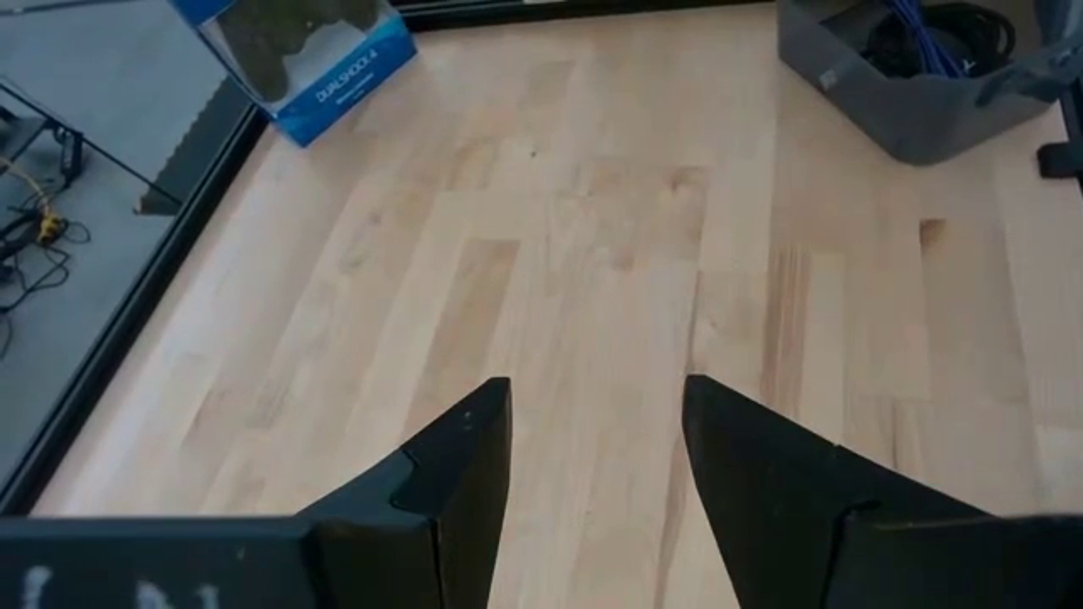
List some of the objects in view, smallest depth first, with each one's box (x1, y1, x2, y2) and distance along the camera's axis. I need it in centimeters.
1. gray plastic bin: [778, 0, 1083, 166]; 35.6 cm
2. black cable: [863, 2, 1015, 78]; 39.1 cm
3. blue controller box: [173, 0, 416, 145]; 54.7 cm
4. black cable: [0, 220, 91, 360]; 218.4 cm

